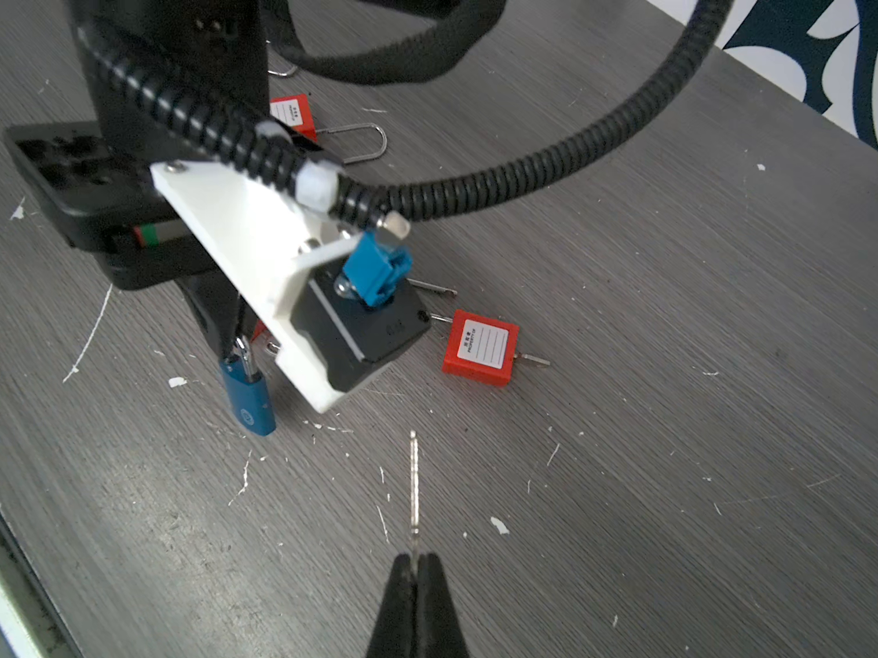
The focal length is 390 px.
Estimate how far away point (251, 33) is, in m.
0.125
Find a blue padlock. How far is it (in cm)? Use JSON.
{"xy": [246, 384], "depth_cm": 20.8}
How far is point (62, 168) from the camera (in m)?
0.124
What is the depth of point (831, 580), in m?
0.245
